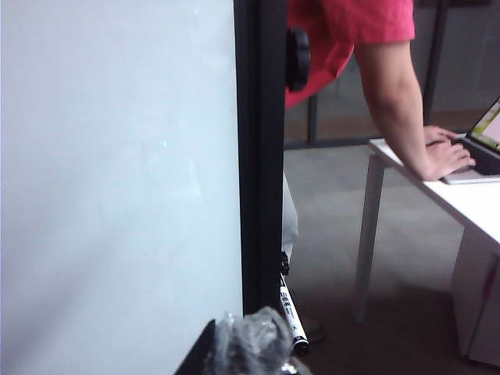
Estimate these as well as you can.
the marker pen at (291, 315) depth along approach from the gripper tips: 17.6cm
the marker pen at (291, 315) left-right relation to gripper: right
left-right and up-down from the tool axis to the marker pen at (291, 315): right by 4.2cm, then down by 21.5cm
